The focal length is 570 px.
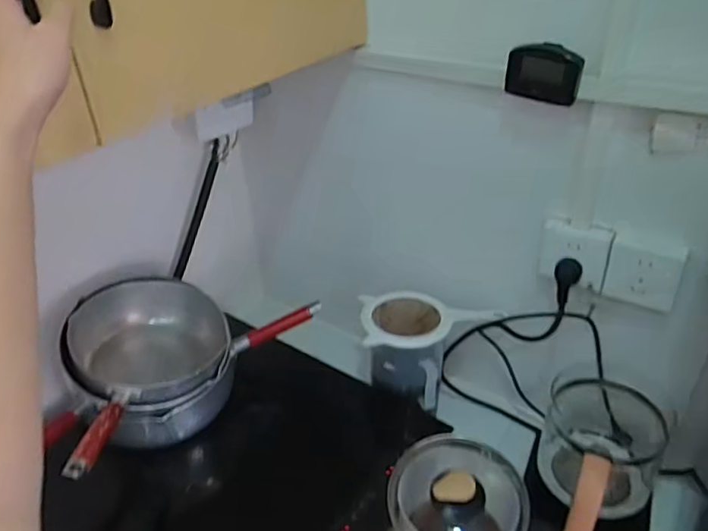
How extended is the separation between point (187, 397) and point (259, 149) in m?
0.55

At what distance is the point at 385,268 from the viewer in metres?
1.17

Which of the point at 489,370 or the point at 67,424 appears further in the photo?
the point at 489,370

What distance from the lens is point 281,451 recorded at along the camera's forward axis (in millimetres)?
1057

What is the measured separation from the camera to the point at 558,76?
2.208 ft

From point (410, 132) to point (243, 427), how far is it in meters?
0.66

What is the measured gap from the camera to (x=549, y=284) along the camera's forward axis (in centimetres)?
81.9

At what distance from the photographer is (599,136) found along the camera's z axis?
28.30 inches

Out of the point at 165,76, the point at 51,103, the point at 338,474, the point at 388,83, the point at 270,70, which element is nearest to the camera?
the point at 51,103

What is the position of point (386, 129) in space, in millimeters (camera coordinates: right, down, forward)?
(66, -278, 1163)

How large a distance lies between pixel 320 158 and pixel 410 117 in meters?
0.20

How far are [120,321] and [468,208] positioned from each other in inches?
25.77

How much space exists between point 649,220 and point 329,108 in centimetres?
66.0

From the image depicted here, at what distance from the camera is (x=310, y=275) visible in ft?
3.99

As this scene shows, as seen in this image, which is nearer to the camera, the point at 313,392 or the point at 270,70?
the point at 270,70

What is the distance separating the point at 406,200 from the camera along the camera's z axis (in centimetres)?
115.8

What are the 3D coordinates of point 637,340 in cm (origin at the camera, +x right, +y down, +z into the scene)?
(39.8, 10.6, 80.6)

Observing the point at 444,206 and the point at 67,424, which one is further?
the point at 444,206

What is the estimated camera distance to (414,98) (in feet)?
3.80

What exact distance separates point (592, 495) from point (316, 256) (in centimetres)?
70.2

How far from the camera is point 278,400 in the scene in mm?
1076

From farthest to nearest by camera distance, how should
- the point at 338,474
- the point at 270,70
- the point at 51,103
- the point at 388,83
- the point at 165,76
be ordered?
the point at 388,83
the point at 338,474
the point at 270,70
the point at 165,76
the point at 51,103

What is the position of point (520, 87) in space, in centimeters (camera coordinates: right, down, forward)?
(20.5, -21.9, 70.7)
